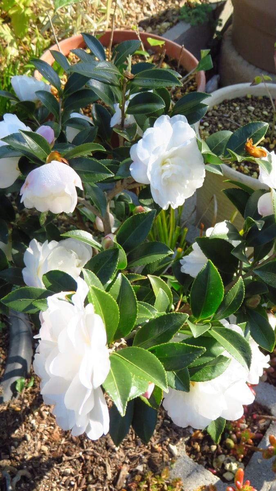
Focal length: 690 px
Q: Looking at this photo, what's the depth of the glossy green leaf at 124,305, in centimeters?
A: Looking through the camera, the glossy green leaf at 124,305 is about 47.3 cm away.
Q: Out of the terracotta pot at 127,36 and the white camellia flower at 73,363, which has the greater longest dimension?
A: In reality, between the terracotta pot at 127,36 and the white camellia flower at 73,363, the bigger object is the terracotta pot.
